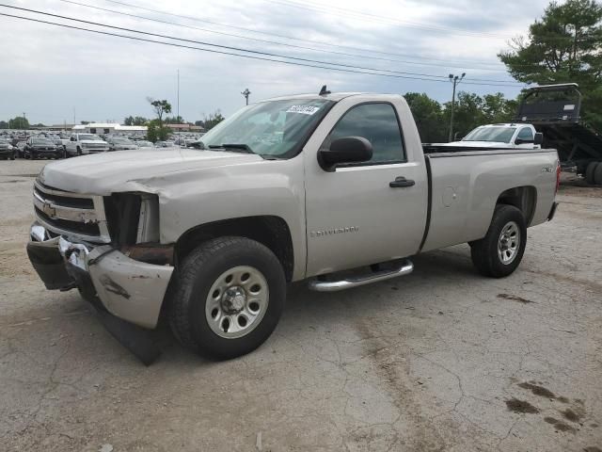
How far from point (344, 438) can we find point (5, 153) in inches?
1416

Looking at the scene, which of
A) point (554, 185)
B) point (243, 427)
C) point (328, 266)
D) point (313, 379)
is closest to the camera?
point (243, 427)

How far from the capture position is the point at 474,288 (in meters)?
5.32

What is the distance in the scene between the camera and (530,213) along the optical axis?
599 centimetres

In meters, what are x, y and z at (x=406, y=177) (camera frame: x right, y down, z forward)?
(0.91, -0.41, 4.36)

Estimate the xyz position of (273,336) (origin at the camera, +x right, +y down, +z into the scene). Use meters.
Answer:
(-0.22, 0.86, 3.98)

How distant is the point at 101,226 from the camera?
126 inches

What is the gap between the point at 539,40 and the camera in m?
30.4

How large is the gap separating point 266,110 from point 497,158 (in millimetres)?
2484

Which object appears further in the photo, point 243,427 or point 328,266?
point 328,266

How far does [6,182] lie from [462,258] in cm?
1499

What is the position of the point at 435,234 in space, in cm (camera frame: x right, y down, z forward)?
(125, 8, 475)

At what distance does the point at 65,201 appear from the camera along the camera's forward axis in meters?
3.42

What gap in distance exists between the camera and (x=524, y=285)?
543 centimetres

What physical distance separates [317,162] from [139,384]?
1955mm

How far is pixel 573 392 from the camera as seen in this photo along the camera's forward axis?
3.22 m

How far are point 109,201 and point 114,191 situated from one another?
166 millimetres

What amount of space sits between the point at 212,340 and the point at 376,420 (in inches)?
46.2

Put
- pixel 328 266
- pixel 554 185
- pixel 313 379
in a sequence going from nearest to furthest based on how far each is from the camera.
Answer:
pixel 313 379
pixel 328 266
pixel 554 185

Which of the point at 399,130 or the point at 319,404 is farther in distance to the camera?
the point at 399,130

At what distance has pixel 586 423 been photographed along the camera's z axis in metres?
2.89

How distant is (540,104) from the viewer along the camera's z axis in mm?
16266
